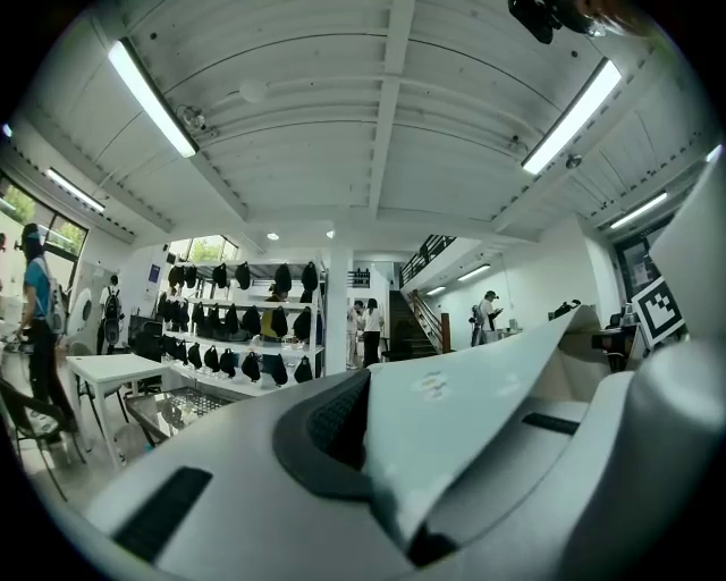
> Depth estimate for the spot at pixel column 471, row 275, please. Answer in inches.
159.9 inches
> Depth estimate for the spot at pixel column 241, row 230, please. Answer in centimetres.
221.1 centimetres
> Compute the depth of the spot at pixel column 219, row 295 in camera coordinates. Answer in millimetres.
5261 millimetres
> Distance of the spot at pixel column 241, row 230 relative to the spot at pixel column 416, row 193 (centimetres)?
257.8 centimetres
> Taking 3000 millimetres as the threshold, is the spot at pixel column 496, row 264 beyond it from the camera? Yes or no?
yes
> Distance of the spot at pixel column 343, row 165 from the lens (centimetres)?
156.9 centimetres
